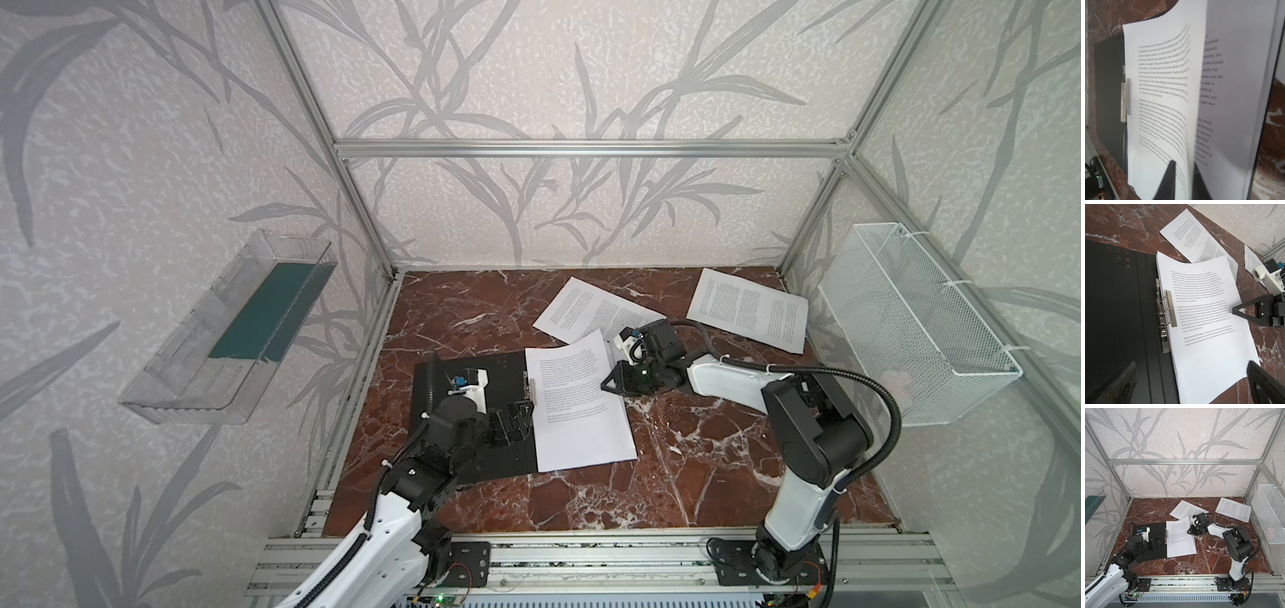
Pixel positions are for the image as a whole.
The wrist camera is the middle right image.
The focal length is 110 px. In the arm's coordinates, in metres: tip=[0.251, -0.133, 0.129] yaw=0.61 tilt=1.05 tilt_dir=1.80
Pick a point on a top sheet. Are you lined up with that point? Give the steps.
Top sheet: at (1205, 342)
Spot straight below the gripper: (1150, 367)
Error right in the picture: about 0.115 m
Error up in the picture: about 0.045 m
Picture right, in the arm's axes = (cos(yaw), sin(yaw)) = (cos(0.61), sin(0.61)) = (0.820, 0.573)
Picture up, in the arm's axes = (-sin(yaw), cos(yaw)) = (-0.573, 0.820)
Move = error right * picture right + error up * picture up = 0.115 * (0.820, 0.573) + 0.045 * (-0.573, 0.820) = (0.069, 0.103) m
New position = tip + move = (0.251, -0.133) + (0.069, 0.103) = (0.320, -0.030) m
Distance to move = sqrt(0.069^2 + 0.103^2) = 0.124 m
Lined up (within 0.02 m)? 0.124 >= 0.02, so no
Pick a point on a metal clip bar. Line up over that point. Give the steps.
Metal clip bar: at (1171, 309)
Spot straight below the gripper: (1150, 367)
Error right in the picture: about 0.018 m
Error up in the picture: about 0.091 m
Picture right, in the arm's axes = (cos(yaw), sin(yaw)) = (cos(0.61), sin(0.61)) = (0.820, 0.573)
Picture up, in the arm's axes = (-sin(yaw), cos(yaw)) = (-0.573, 0.820)
Move = error right * picture right + error up * picture up = 0.018 * (0.820, 0.573) + 0.091 * (-0.573, 0.820) = (-0.037, 0.085) m
New position = tip + move = (0.251, -0.133) + (-0.037, 0.085) = (0.214, -0.048) m
Distance to move = sqrt((-0.037)^2 + 0.085^2) = 0.093 m
Lined up before the move (within 0.02 m)? 0.093 >= 0.02, so no
